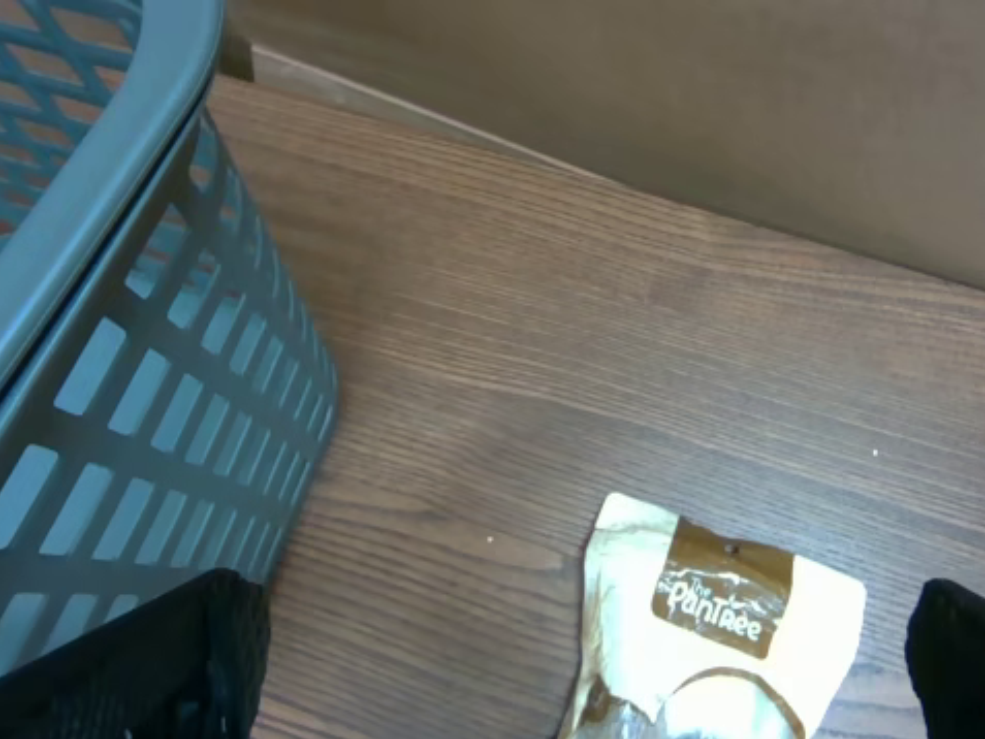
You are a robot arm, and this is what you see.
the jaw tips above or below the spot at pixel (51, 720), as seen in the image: above
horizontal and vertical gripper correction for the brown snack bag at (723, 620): 76 mm to the right; 203 mm down
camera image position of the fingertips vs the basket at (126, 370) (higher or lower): lower
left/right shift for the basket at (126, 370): 127 mm to the left
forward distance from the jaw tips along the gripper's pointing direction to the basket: 97 mm
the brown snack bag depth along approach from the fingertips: 192 mm
